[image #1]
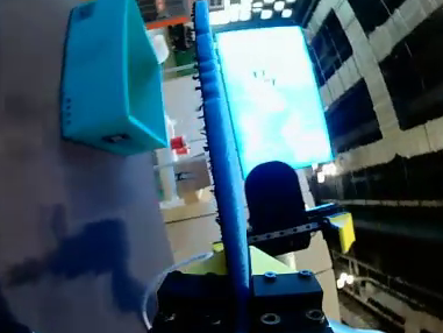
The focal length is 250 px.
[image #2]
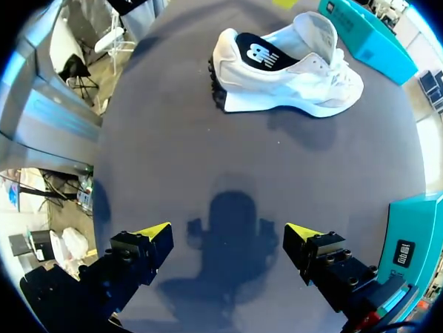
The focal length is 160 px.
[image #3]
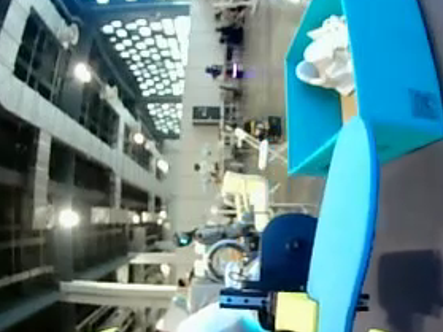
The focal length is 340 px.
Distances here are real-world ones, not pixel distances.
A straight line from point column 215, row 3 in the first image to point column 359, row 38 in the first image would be 14 feet long.
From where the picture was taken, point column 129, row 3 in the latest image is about 23 feet away.
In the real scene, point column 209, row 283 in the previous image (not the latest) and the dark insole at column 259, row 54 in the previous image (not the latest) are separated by 1 foot, point to point.
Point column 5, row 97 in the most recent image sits 15 feet from the camera.
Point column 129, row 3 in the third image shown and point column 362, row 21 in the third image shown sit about 25 feet from each other.
